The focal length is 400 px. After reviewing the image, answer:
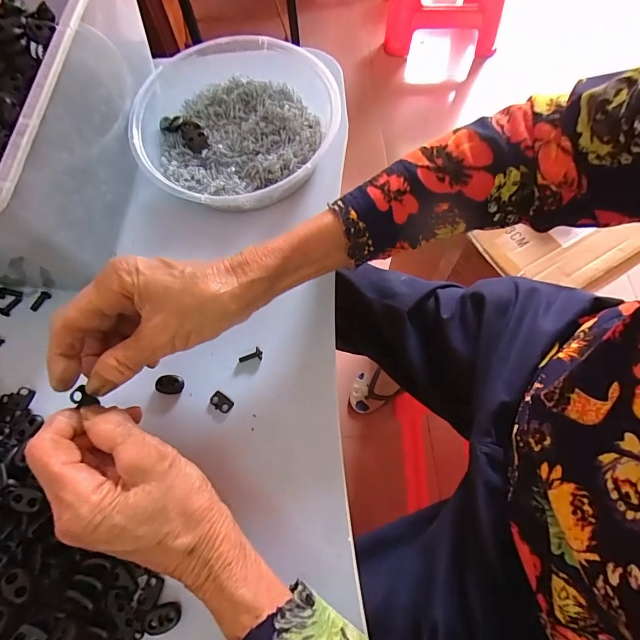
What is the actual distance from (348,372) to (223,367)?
0.730m

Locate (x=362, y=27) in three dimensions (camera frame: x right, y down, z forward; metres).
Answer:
(0.161, -1.105, 1.494)

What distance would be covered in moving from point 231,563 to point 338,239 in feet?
0.661

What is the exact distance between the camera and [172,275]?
237 millimetres

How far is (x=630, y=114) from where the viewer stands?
0.217 m

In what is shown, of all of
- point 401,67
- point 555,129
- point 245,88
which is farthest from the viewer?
point 401,67

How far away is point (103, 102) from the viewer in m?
0.316

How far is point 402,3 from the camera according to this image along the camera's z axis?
131.3 cm

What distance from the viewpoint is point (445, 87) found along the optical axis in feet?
4.834

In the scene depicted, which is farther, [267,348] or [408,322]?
[408,322]

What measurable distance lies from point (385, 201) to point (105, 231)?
0.245 metres

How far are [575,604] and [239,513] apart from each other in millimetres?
255

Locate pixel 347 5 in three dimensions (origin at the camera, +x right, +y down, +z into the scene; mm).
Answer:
(114, -1294, 1631)

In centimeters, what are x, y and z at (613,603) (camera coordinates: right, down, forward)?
(17.6, 17.0, 23.7)

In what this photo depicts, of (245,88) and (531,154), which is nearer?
(531,154)

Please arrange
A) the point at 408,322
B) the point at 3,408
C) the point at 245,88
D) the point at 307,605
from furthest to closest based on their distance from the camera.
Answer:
the point at 408,322 > the point at 245,88 > the point at 3,408 > the point at 307,605

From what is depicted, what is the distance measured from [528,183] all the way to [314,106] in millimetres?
219

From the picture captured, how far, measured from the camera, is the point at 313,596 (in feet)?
0.767

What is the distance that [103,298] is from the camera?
23.5 cm

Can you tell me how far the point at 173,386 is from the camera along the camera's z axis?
311 mm

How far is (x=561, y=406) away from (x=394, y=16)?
1.545 metres

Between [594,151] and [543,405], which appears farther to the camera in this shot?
[543,405]

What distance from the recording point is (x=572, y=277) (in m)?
0.591
